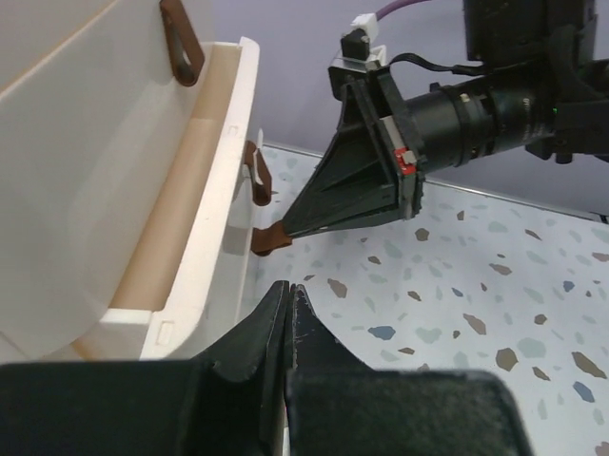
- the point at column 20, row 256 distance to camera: 9 cm
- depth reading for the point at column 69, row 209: 10 cm
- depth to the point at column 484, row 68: 25 cm
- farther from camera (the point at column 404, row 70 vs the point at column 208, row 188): the point at column 404, row 70
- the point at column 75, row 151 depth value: 10 cm
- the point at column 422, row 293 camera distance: 33 cm
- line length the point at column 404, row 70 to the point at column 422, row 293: 24 cm
